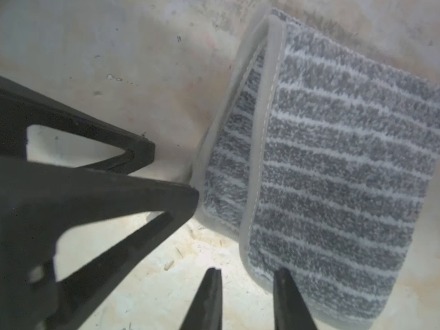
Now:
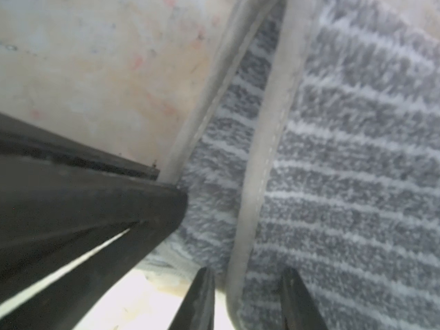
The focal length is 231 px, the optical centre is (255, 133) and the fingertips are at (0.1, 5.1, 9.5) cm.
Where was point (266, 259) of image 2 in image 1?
[267, 216]
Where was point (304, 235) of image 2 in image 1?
[294, 199]
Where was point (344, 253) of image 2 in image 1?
[323, 215]
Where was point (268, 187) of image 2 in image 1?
[265, 157]
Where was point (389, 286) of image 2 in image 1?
[358, 241]
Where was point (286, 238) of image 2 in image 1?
[281, 200]
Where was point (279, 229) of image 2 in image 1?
[276, 192]
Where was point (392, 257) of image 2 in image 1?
[360, 220]
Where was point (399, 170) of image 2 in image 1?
[355, 148]
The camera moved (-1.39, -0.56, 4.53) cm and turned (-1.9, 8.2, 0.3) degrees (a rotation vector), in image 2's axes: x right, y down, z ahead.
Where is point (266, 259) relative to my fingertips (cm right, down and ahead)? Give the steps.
Match in image 1: (267, 216)
Lens distortion: small
Without the rotation = (267, 216) rotated by (1.9, -8.2, -0.3) degrees = (234, 208)
Shift in y = 208 - 259 = -51 px
Pixels from centre = 208 - 133 = 75 px
Depth = (focal length * move down - pixels from centre * move ahead) / shift = (231 * (-0.56) - 75 * 4.53) / (-51) = (-129.36 - 339.75) / (-51) = -469.11 / (-51) = 9.2 cm
Right of the camera ≈ 0.4 cm
Down from the camera ≈ 4.7 cm
From the fingertips = (right, down, depth) - fingertips = (0.4, 4.7, 9.2) - (0.1, 5.1, 9.5) = (0.3, -0.4, -0.3) cm
Would the fingertips close on that exact spot? yes
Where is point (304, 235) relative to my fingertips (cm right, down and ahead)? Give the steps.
Match in image 1: (294, 199)
Lens distortion: small
Without the rotation = (294, 199) rotated by (1.9, -8.2, -0.3) degrees = (261, 190)
Shift in y = 190 - 235 = -45 px
Pixels from centre = 190 - 133 = 57 px
Depth = (focal length * move down - pixels from centre * move ahead) / shift = (231 * (-0.56) - 57 * 4.53) / (-45) = (-129.36 - 258.21) / (-45) = -387.57 / (-45) = 8.6 cm
Right of the camera ≈ 1.8 cm
Down from the camera ≈ 3.5 cm
From the fingertips = (right, down, depth) - fingertips = (1.8, 3.5, 8.6) - (0.1, 5.1, 9.5) = (1.7, -1.6, -0.9) cm
Would the fingertips close on that exact spot? maybe
